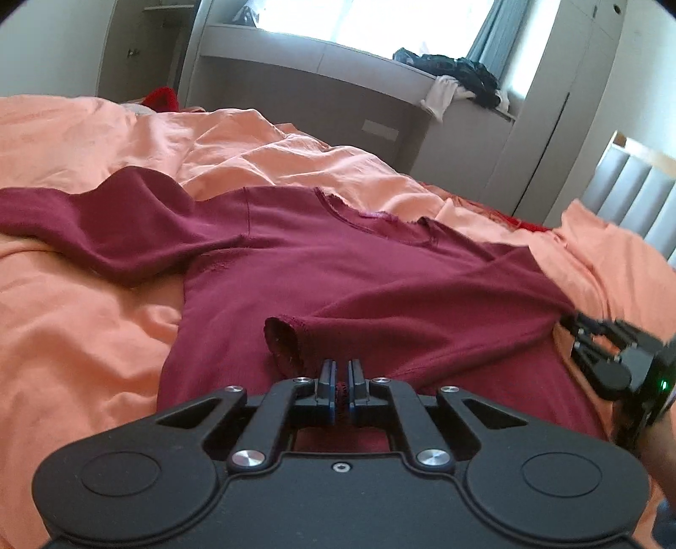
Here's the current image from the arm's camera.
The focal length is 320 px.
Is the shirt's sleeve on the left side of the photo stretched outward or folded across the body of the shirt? Stretched outward
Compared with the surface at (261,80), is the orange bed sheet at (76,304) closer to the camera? Yes
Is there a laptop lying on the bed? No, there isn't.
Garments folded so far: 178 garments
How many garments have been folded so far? 178 garments
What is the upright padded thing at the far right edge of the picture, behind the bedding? It is the grey padded headboard of the bed.
